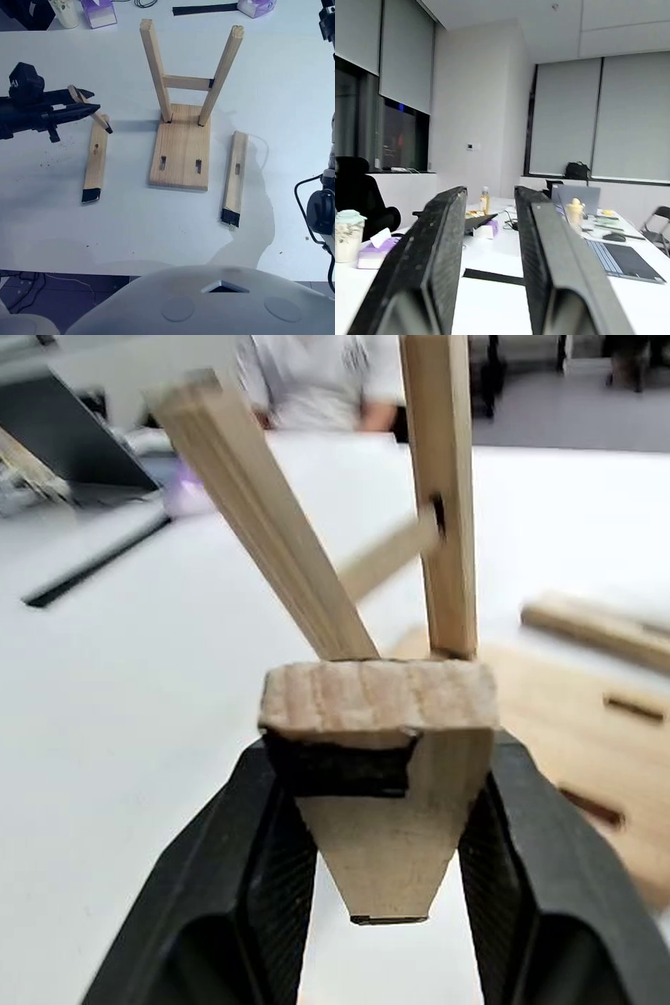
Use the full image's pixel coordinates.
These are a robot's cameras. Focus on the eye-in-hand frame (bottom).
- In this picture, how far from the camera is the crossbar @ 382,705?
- That's 2.2 inches.
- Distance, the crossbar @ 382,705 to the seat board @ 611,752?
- Somewhere around 9.9 inches.
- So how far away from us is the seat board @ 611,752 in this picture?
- Maybe 9.6 inches.
